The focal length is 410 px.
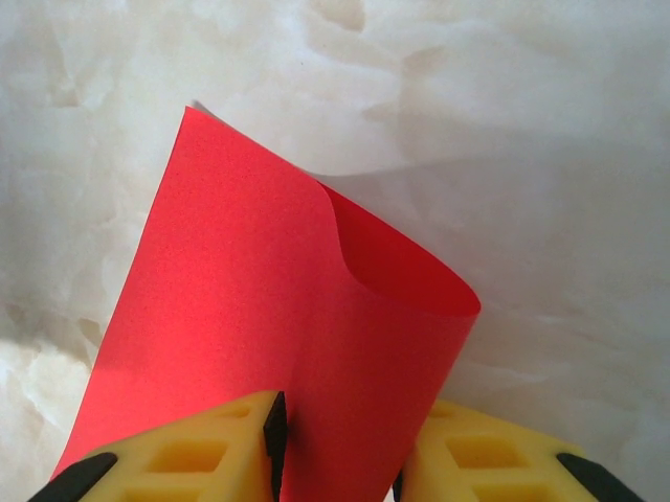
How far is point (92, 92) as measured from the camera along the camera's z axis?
4.57 inches

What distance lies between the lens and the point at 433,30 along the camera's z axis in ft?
0.265

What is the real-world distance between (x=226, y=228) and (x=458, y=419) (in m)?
0.068

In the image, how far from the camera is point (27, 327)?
0.460 feet

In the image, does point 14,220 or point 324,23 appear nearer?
point 324,23

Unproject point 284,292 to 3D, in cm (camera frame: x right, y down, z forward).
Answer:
(-1.2, 0.9, 9.7)

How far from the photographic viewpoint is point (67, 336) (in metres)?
0.133

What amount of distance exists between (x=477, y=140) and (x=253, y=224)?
54mm

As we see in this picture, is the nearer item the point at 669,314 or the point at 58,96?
the point at 669,314

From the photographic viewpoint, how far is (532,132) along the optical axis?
0.077 m

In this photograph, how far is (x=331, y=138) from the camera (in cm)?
9.2

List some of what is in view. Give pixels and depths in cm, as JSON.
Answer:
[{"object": "paper", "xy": [251, 282], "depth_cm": 10.1}]

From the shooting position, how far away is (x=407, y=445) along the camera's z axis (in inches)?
2.86

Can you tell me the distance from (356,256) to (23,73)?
0.400 ft

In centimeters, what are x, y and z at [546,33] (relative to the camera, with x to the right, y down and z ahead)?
(3.8, -4.0, 7.4)

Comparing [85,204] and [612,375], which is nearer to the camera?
[612,375]

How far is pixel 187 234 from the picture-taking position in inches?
4.25

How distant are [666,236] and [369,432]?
6.2 cm
